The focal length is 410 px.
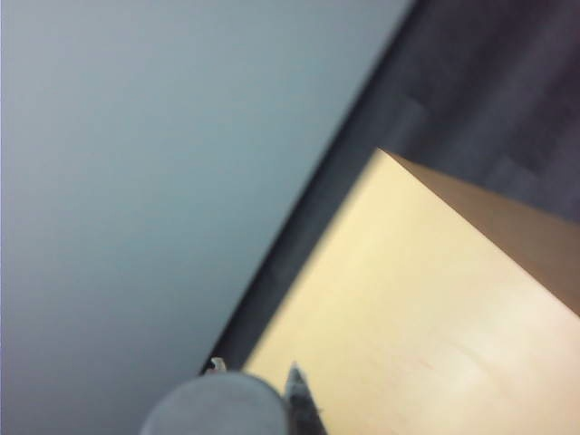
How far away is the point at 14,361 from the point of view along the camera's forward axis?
1.603 meters

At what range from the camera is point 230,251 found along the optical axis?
1734 millimetres

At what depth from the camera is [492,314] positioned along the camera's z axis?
313mm

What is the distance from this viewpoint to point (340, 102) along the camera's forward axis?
1.589 metres

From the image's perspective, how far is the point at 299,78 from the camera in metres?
1.447

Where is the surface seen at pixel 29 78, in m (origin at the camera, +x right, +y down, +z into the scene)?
(-0.727, -0.377, 1.130)

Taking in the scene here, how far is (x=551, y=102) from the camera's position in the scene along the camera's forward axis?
1.079 m

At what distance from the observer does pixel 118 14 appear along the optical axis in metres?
1.142

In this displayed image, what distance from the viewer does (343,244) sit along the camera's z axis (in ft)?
1.567

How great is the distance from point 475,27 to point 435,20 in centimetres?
19.8

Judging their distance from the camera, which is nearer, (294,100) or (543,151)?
(543,151)

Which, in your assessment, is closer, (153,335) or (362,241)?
(362,241)

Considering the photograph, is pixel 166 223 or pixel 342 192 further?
pixel 342 192

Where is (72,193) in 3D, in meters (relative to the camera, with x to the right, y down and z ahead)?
(-0.722, -0.074, 1.341)

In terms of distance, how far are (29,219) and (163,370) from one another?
0.996 m

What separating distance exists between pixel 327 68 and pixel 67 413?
189.2 cm

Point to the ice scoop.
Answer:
[213,408]

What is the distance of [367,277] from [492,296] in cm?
13.9
